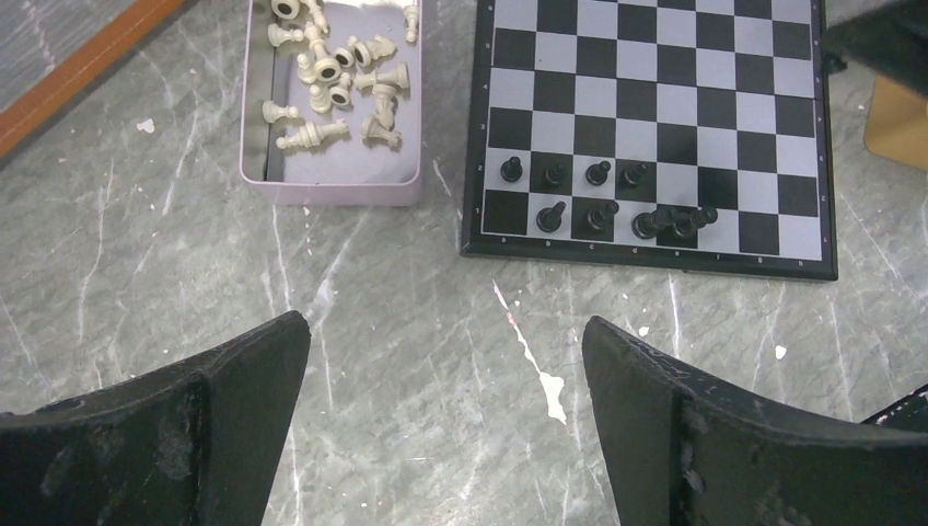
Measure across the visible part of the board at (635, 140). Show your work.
Actual size: about 28.0 cm
Opposite edges: (468, 140), (830, 140)
Apparent size = 830 - 468 = 362 px
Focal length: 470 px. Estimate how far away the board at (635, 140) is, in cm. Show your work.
Depth = focal length * actual size / apparent size = 470 * 28.0 / 362 = 36.4 cm
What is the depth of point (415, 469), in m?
0.326
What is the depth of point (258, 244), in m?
0.341
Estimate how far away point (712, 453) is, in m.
0.072
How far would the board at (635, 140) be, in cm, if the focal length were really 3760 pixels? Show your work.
Depth = focal length * actual size / apparent size = 3760 * 28.0 / 362 = 290.8 cm
